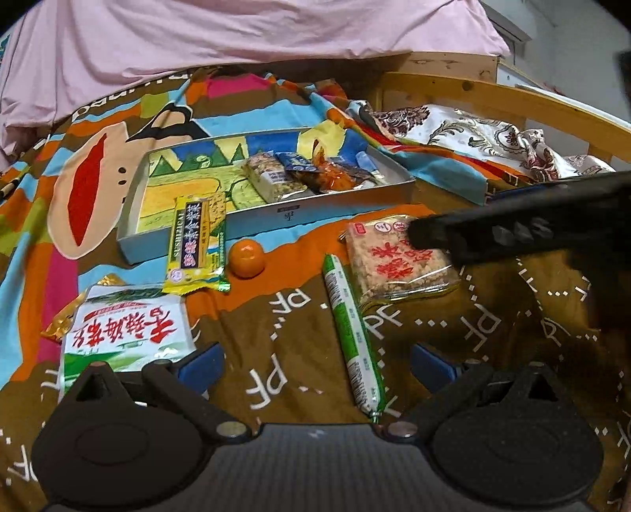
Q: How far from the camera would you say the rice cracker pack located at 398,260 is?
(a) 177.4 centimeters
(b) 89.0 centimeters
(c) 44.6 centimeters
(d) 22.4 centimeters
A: (d) 22.4 centimeters
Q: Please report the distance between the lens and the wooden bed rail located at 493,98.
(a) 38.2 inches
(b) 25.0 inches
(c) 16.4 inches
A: (c) 16.4 inches
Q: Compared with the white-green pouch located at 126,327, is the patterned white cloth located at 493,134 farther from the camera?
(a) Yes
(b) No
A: (a) Yes
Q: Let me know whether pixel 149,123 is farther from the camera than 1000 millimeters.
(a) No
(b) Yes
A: (a) No
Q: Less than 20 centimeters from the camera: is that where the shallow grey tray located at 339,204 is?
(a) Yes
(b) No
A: (b) No
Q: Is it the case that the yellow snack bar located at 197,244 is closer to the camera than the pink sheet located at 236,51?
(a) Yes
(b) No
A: (a) Yes
